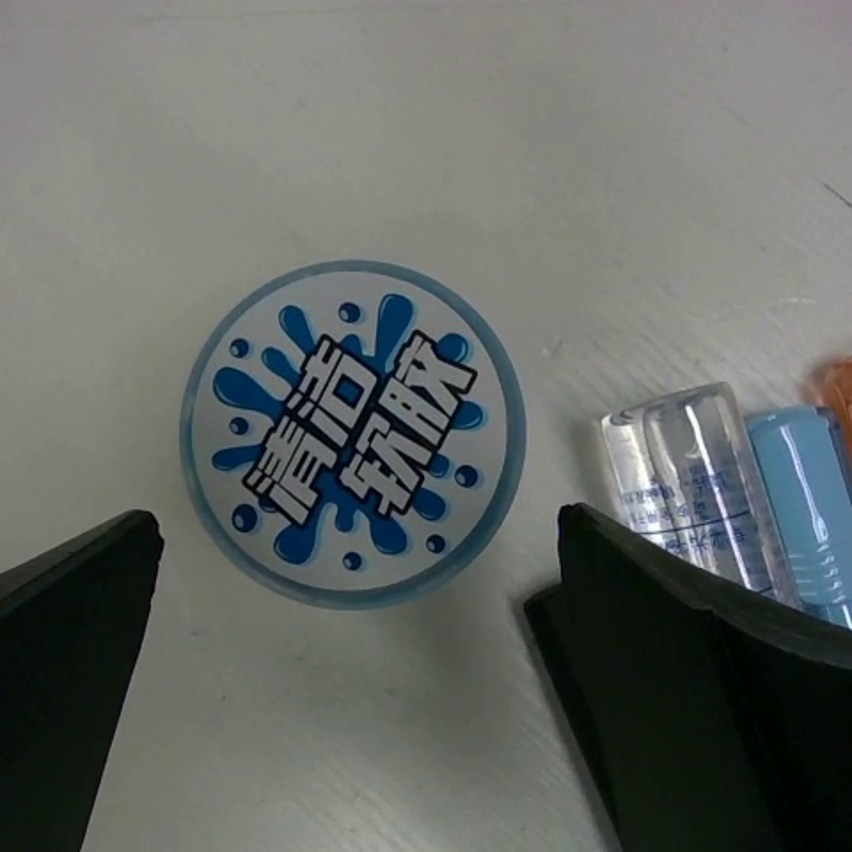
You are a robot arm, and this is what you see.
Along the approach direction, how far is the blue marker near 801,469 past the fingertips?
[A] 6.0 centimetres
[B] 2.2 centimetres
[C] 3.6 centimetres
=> B
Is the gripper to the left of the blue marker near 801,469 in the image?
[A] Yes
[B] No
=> A
